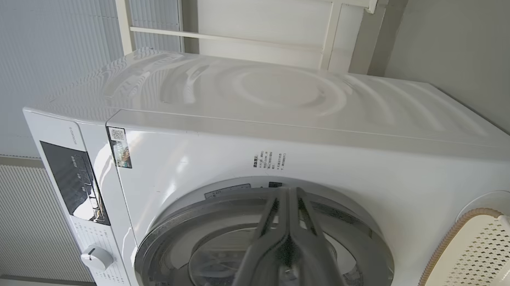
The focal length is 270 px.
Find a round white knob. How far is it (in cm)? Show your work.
Location: (95, 257)
Edge pixels: (87, 248), (107, 268)
Span in pixels = sqrt((107 - 87)^2 + (268 - 248)^2) = 28 px
True span ≈ 5.6 cm
Depth = focal length * true span / span in pixels = 270 * 5.6 / 28 = 54.0 cm
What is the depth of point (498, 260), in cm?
49.3
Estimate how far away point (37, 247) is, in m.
1.753
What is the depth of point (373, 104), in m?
0.558
